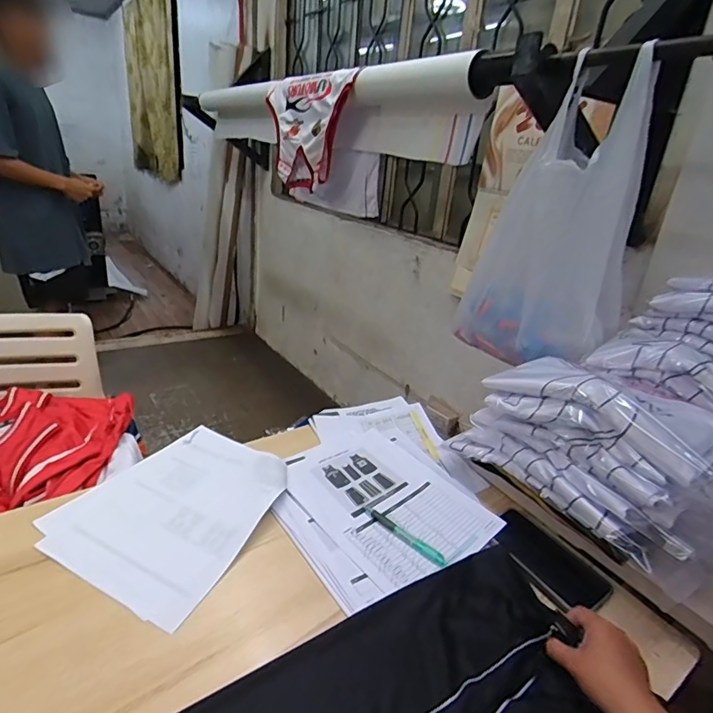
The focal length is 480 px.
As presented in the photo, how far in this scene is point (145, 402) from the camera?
7.276 feet

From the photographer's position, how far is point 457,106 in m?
1.090

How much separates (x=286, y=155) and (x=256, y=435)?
3.904 ft

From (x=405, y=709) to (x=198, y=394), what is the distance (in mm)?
2049

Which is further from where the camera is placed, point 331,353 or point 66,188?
point 331,353

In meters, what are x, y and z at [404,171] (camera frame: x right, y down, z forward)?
(0.187, -0.726, 1.873)

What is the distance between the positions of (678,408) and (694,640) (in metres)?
0.288

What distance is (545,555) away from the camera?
678 mm

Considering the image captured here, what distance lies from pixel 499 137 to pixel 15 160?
1.611 metres

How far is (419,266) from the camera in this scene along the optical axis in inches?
68.49

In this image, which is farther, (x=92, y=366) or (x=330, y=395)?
(x=330, y=395)

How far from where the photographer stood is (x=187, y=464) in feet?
2.396

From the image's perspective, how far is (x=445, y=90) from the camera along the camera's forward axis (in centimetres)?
109.9

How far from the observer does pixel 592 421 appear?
2.044ft

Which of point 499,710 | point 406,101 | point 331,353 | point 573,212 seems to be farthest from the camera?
point 331,353

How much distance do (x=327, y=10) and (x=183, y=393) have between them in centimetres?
190.9

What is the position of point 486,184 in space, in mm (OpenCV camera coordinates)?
(408, -540, 1500)

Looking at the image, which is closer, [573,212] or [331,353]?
[573,212]

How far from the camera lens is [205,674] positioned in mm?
471

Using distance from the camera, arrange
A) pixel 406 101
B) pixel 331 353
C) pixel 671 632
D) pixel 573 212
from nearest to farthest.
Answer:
pixel 671 632
pixel 573 212
pixel 406 101
pixel 331 353

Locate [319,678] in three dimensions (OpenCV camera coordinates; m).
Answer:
(-0.038, 0.330, 0.489)

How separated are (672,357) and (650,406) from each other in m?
0.101

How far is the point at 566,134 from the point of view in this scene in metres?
0.831
